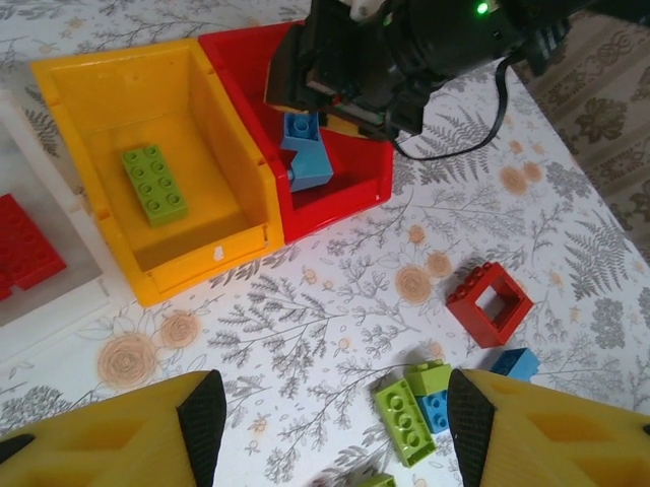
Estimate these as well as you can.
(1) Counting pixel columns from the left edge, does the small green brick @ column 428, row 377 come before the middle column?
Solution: no
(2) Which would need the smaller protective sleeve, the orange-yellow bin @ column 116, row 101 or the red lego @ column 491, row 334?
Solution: the red lego
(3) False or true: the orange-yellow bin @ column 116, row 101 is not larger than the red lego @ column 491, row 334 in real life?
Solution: false
